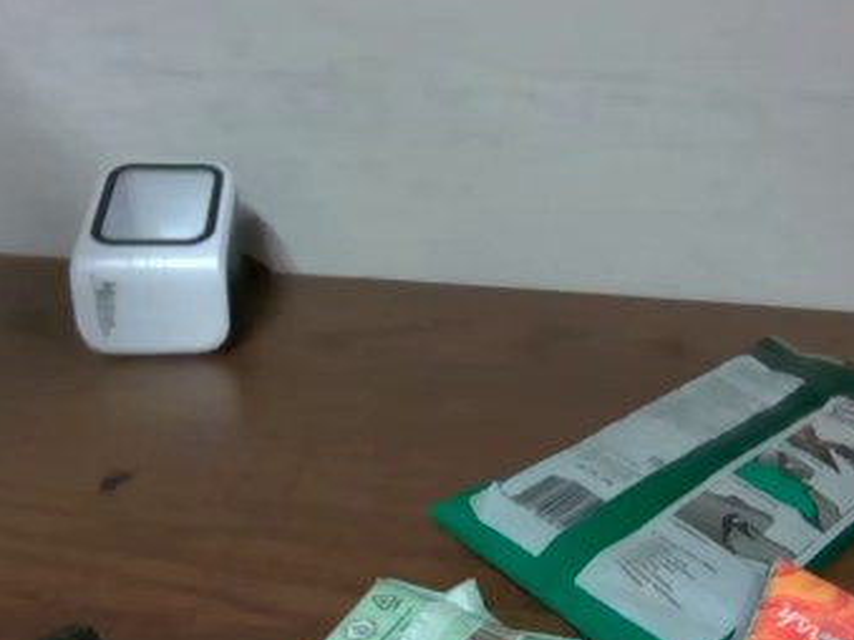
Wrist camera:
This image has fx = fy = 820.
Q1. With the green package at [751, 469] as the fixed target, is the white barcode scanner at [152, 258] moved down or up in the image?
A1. down

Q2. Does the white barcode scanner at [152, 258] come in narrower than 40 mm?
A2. nope

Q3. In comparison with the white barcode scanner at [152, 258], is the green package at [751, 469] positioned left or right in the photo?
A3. right

